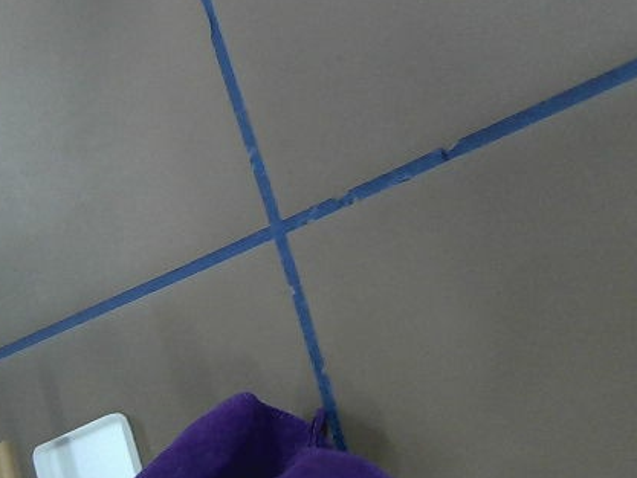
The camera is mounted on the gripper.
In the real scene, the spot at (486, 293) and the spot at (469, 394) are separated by 6.2 cm, point to point.
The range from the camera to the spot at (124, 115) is 57.7 cm.
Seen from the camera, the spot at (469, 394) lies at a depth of 43.4 cm.
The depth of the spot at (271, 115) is 51.1 cm.
